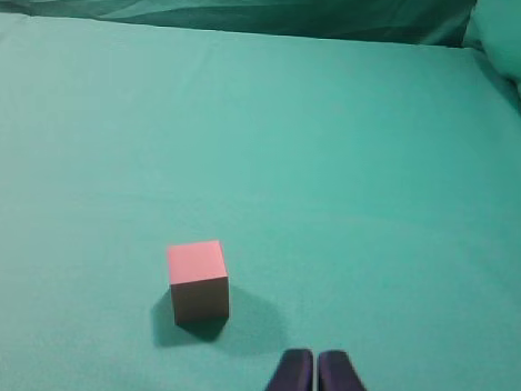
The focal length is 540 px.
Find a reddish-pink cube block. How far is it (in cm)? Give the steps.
Location: (198, 270)
Opposite edges: (194, 244), (203, 318)
Apparent size = √((203 - 194)² + (318 - 244)²) = 75 px
True size ≈ 4.1 cm
Depth = focal length × true size / apparent size = 540 × 4.1 / 75 = 29.5 cm
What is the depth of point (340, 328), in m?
0.304
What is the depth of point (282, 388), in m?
0.095
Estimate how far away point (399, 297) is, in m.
0.326
